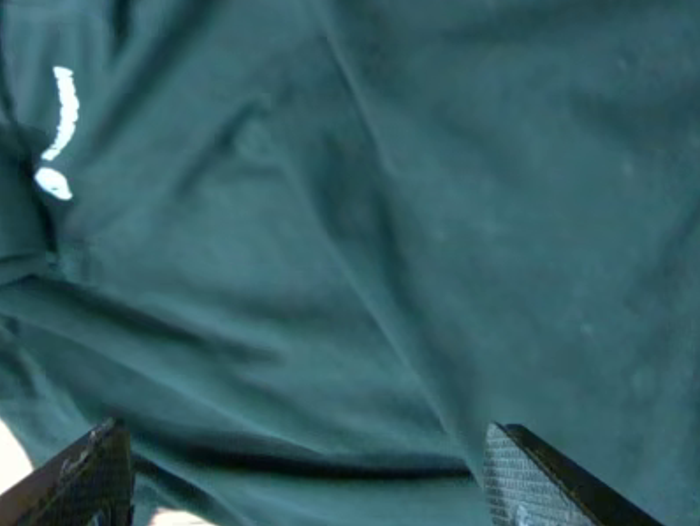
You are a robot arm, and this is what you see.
(1) Sideways, where's the black fabric at <470, 160> compared to the fingertips?
Solution: Right: 5.7 centimeters
(2) Is the tiny white logo at <51, 180> to the gripper's left or to its right?
Solution: Left
(3) Report the distance the black fabric at <470, 160> lies ahead of the fingertips along the gripper's heading.
Solution: 14.3 centimeters
(4) Along the direction of approach, how far does the tiny white logo at <51, 180> lie ahead of the tips?
Solution: 29.8 centimeters
(5) What's the end-effector-frame vertical offset between the gripper's line and the black fabric at <470, 160>?
Solution: Up: 0.7 centimeters
